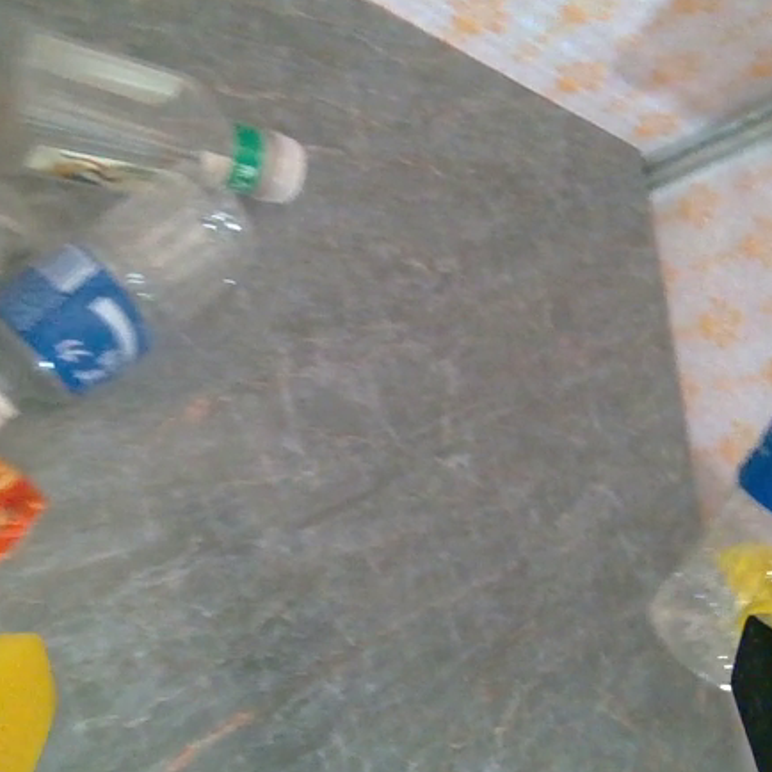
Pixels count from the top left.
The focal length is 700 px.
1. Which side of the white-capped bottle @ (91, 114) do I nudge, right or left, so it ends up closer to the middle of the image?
Left
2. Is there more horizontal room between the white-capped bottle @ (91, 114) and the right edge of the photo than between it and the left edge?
Yes
